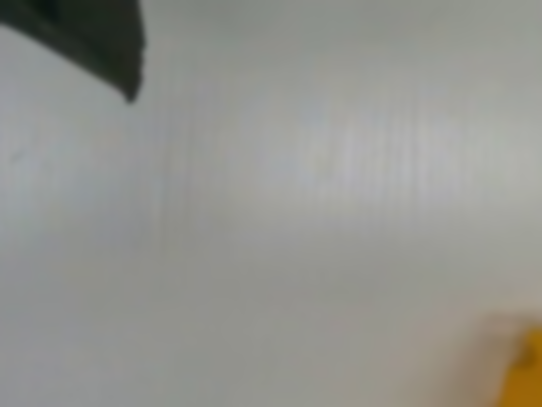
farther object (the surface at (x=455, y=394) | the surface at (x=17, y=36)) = surface at (x=455, y=394)
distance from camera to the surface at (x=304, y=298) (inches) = 12.7
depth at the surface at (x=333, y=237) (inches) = 12.7
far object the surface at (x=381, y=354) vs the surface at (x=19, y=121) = surface at (x=381, y=354)
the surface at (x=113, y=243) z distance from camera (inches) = 11.9
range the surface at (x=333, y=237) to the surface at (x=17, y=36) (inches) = 6.0
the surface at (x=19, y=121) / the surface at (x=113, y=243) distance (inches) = 2.4
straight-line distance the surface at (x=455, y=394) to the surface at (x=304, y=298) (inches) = 3.6
